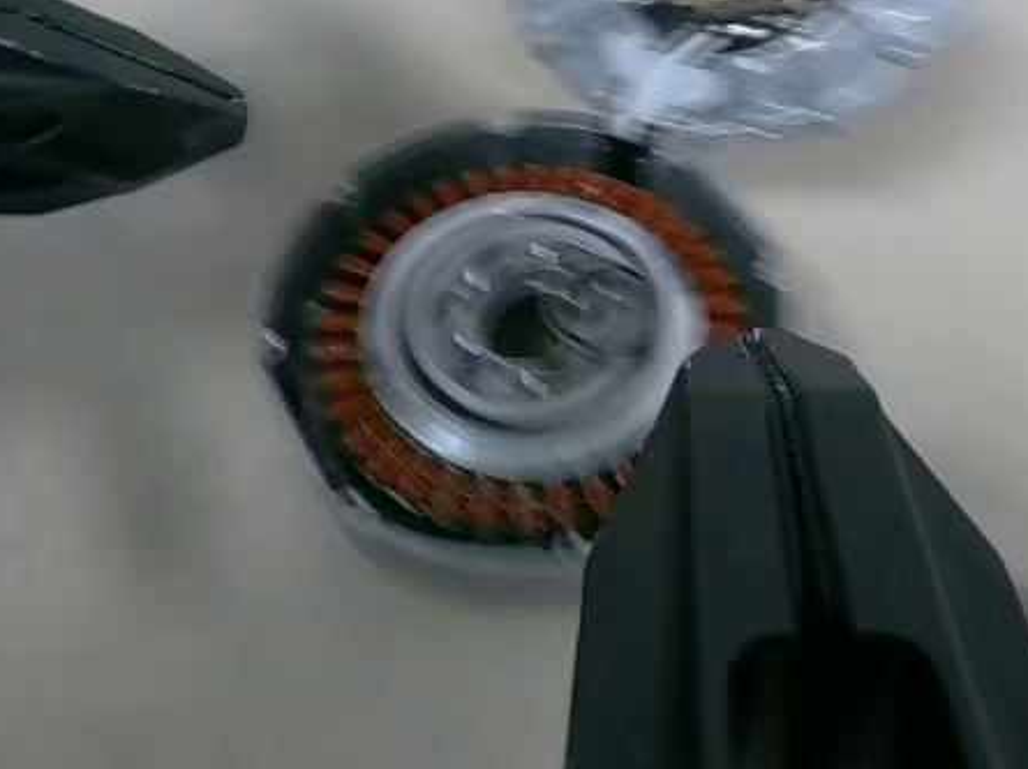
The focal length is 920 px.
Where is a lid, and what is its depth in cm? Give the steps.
Position in the image: (49, 105)
Opposite edges: (80, 10), (80, 202)
Size in pixels = 202 − 10 = 192 px
Real size ≈ 3.1 cm
Depth = focal length × real size ÷ size in pixels = 920 × 3.1 ÷ 192 = 14.9 cm
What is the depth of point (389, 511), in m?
0.14
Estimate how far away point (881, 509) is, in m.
0.07
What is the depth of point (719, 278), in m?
0.17
